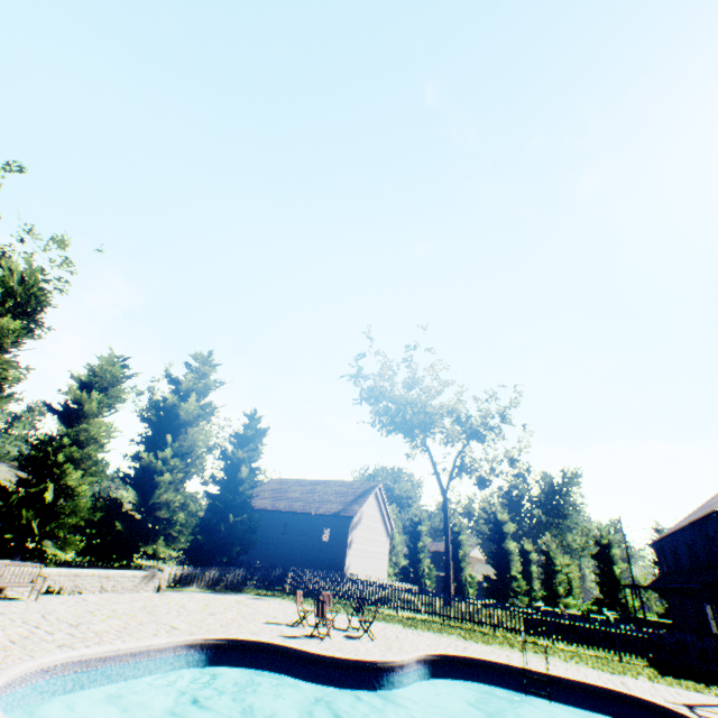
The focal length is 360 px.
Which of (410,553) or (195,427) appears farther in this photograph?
(410,553)

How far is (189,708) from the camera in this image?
9.70 meters

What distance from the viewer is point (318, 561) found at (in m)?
34.6

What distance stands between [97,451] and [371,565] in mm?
30408

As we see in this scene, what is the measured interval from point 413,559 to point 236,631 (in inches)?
1674

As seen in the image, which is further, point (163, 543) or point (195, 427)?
point (195, 427)

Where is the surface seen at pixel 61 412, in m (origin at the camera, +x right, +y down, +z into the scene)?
(-14.29, 2.56, 17.22)

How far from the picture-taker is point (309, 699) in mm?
9906

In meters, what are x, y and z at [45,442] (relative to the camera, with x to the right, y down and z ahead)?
(-13.69, 3.65, 15.67)

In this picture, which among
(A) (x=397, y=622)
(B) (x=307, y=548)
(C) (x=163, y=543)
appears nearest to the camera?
(A) (x=397, y=622)

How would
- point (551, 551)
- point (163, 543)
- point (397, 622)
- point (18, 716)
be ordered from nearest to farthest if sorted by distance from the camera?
point (18, 716) → point (397, 622) → point (163, 543) → point (551, 551)

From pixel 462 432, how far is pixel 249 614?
27061 mm

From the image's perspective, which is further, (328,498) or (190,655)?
(328,498)

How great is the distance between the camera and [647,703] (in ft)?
33.1

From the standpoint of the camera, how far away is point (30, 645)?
7992 millimetres

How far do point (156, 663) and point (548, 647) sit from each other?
1608 centimetres

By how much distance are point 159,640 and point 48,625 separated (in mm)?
3061

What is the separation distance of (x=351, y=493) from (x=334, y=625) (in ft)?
82.4

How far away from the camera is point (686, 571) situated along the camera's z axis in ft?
82.3

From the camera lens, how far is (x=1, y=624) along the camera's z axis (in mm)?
9188

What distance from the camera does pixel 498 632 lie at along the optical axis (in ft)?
61.4

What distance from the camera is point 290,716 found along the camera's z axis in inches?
388

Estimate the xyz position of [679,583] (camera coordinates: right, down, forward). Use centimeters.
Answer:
(2079, 1460, 2330)
